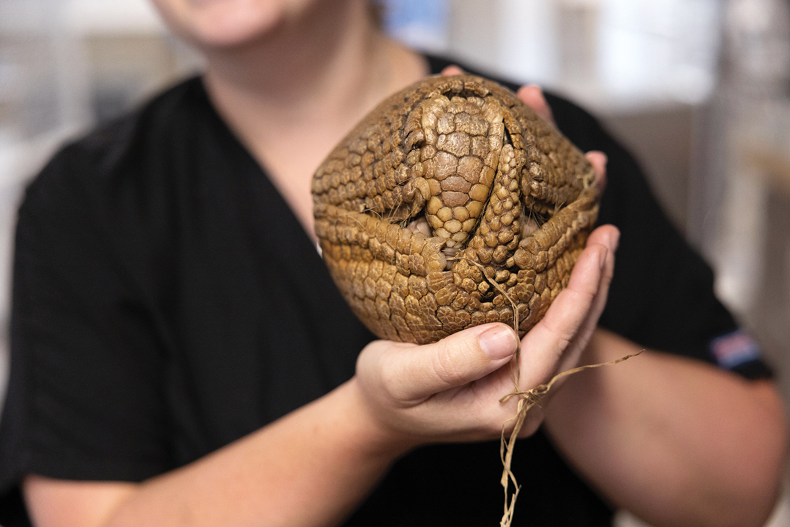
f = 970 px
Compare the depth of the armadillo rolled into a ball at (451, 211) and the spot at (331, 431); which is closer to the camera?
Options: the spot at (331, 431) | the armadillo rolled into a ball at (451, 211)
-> the armadillo rolled into a ball at (451, 211)
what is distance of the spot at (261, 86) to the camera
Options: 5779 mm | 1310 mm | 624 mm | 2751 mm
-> 624 mm
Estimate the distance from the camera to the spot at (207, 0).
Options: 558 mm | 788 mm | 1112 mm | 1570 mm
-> 558 mm
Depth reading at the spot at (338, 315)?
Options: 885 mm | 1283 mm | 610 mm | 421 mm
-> 610 mm
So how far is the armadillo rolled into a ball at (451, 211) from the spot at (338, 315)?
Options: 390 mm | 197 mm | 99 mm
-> 197 mm
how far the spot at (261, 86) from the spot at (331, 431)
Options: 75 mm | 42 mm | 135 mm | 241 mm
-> 241 mm
